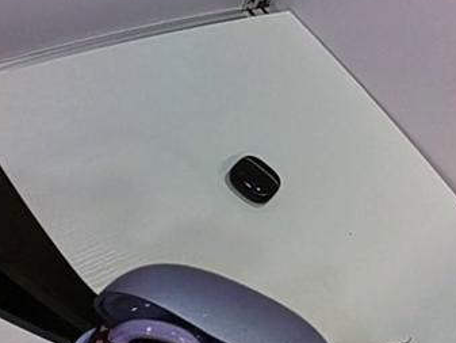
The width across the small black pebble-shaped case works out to 5cm.
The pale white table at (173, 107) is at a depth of 54cm.
